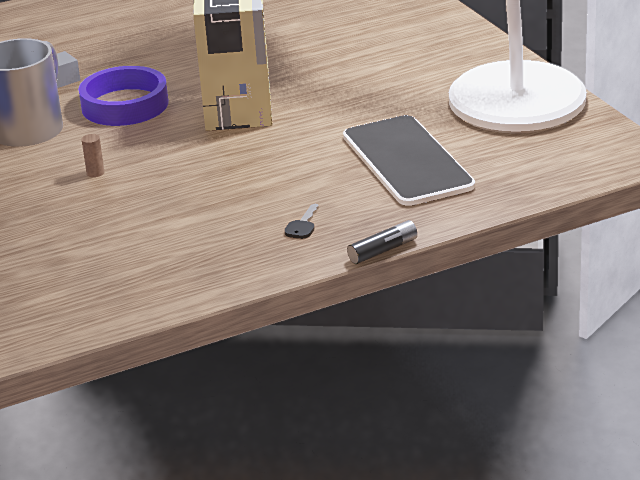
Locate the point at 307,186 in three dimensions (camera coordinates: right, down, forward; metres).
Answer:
(-0.012, -0.051, 1.615)

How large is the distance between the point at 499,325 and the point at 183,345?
135.5 cm

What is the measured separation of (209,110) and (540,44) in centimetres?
86.3

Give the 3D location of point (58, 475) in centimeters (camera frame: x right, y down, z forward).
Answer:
(-38.7, 34.8, 251.4)

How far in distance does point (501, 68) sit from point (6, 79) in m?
0.506

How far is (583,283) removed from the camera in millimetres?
2676

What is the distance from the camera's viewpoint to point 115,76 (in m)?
1.806

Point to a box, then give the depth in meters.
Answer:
(232,63), 1.685 meters

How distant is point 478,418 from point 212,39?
1.071 metres

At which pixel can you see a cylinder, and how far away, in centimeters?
(93,155), 164.2 centimeters

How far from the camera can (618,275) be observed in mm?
2754

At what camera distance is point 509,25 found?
1.687 meters

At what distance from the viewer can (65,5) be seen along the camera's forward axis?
2.019 meters

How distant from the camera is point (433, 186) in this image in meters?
1.584

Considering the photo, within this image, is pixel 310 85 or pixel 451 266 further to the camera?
pixel 310 85

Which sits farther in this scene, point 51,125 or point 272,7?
point 272,7

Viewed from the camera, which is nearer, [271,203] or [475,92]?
[271,203]

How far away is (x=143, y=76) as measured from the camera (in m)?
1.803

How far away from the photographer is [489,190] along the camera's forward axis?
158.8 centimetres
